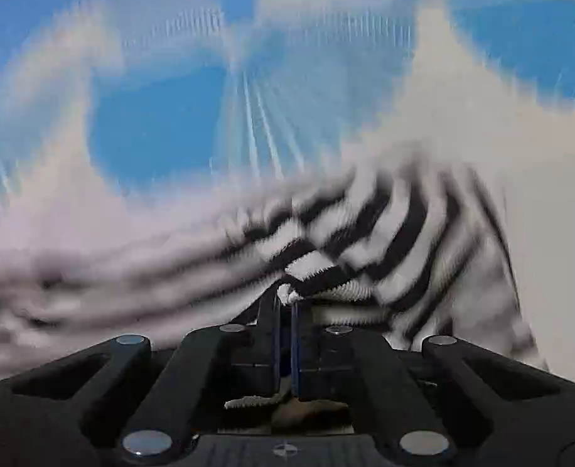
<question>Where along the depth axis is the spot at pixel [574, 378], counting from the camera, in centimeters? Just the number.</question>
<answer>17.3</answer>
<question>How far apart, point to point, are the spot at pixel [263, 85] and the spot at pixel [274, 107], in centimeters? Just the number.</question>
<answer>2.5</answer>
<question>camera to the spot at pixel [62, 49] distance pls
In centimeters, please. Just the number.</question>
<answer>42.1</answer>
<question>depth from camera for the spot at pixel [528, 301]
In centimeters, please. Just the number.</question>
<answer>19.7</answer>
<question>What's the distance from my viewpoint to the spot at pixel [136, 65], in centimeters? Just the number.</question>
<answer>36.6</answer>
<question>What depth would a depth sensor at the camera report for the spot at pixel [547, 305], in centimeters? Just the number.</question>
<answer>19.3</answer>
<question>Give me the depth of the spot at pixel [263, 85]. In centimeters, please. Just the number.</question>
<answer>31.2</answer>
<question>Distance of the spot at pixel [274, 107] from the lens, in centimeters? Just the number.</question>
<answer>29.8</answer>
